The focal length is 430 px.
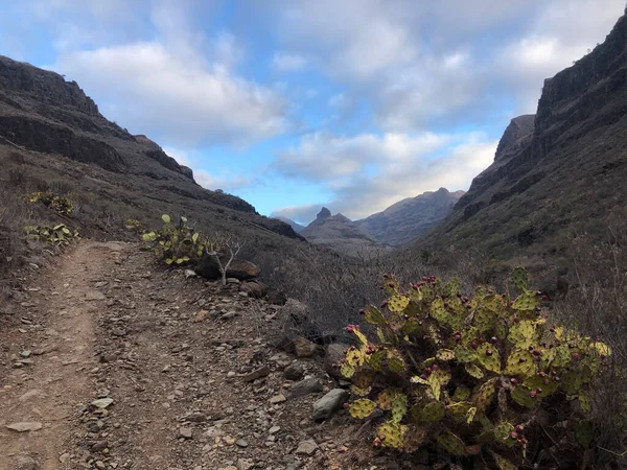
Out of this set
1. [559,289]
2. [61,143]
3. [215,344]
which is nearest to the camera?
[215,344]

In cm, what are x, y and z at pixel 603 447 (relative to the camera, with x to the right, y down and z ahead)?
(180, 132, 266)

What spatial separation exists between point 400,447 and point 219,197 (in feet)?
197

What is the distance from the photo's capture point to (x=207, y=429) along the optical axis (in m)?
3.81

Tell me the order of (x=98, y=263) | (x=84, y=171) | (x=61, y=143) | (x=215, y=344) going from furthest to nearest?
(x=61, y=143) → (x=84, y=171) → (x=98, y=263) → (x=215, y=344)

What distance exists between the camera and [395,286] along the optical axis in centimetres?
413

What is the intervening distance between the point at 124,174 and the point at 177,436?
1982 inches

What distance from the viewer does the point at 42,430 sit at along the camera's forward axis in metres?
3.68

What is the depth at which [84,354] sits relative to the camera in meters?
5.11

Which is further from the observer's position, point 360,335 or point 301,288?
point 301,288

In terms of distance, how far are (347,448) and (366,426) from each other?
0.22 metres

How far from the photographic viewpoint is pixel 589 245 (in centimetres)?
568

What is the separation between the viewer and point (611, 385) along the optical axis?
2682 millimetres

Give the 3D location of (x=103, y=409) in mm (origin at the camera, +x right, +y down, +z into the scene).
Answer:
(-1965, 1642, 4027)

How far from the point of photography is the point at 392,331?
370cm

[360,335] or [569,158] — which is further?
[569,158]

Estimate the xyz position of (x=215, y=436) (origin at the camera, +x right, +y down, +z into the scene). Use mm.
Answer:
(-844, 1737, 3709)

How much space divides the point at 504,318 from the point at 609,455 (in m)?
1.23

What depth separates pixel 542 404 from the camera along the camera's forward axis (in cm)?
307

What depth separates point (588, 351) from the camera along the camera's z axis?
3062 mm

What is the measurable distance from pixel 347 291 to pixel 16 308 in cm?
468

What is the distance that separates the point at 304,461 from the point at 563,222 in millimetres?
30629

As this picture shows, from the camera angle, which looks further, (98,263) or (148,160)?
(148,160)
